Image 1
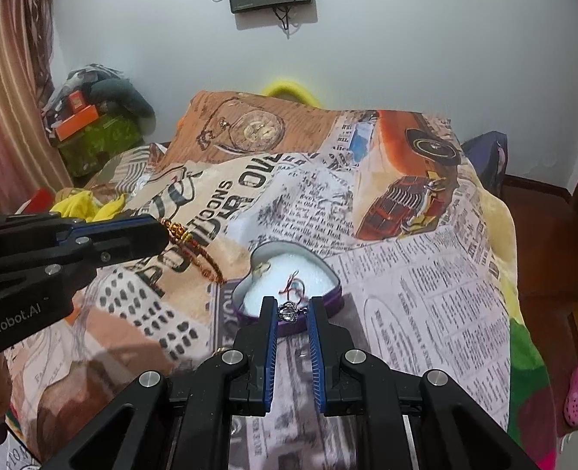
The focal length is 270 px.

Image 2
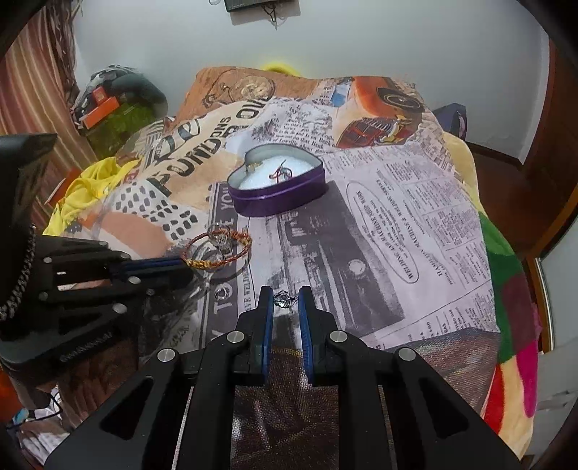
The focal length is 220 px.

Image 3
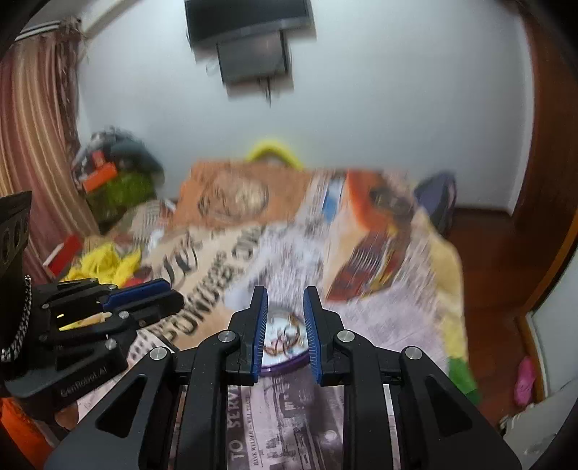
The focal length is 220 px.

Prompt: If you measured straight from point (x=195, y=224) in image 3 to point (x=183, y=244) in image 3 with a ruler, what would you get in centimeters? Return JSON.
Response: {"answer_cm": 7.5}

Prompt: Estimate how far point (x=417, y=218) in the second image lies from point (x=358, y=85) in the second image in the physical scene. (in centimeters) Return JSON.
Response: {"answer_cm": 57.8}

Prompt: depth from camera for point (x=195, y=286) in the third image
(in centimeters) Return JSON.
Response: {"answer_cm": 36.9}

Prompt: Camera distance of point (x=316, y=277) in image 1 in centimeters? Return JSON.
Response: {"answer_cm": 25.1}

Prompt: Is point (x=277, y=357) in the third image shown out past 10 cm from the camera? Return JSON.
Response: {"answer": true}

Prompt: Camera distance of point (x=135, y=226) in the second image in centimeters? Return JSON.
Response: {"answer_cm": 19.3}

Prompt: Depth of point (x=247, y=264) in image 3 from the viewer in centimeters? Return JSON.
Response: {"answer_cm": 38.8}

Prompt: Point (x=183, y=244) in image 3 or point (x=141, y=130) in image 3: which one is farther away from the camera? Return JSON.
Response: {"answer": "point (x=141, y=130) in image 3"}

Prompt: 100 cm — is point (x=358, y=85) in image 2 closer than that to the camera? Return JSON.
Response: {"answer": true}

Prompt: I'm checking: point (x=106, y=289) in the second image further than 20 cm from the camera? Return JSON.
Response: {"answer": false}

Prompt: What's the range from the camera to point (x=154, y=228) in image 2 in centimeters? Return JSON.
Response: {"answer_cm": 19.7}

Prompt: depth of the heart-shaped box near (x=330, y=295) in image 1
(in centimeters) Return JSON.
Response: {"answer_cm": 22.7}

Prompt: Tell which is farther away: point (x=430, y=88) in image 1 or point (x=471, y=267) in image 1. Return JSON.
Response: {"answer": "point (x=430, y=88) in image 1"}

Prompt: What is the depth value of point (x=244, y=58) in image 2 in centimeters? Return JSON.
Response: {"answer_cm": 103.6}

